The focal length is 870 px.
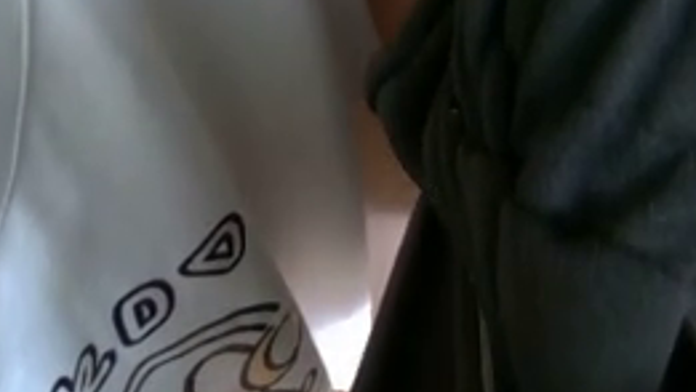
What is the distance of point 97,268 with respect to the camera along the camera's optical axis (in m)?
0.315

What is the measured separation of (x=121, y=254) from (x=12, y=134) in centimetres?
8.3

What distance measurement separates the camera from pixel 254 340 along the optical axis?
1.437ft

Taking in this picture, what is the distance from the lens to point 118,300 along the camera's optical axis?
1.111 ft

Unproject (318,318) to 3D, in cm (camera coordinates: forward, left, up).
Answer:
(51.8, 1.5, -7.3)

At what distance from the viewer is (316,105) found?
41.6cm

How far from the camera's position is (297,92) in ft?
1.297

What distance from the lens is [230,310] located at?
40.6 centimetres

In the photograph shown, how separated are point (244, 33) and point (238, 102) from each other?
0.028m

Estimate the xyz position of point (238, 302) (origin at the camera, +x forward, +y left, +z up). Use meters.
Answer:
(0.406, 0.048, -0.049)

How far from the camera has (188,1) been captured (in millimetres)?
310

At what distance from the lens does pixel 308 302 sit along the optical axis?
19.46 inches

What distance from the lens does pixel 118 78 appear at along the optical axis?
0.943ft

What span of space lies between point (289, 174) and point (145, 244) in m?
0.099

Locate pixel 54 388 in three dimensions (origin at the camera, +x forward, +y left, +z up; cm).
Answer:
(32.1, 10.3, -6.9)

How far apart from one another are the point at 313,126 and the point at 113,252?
5.31 inches
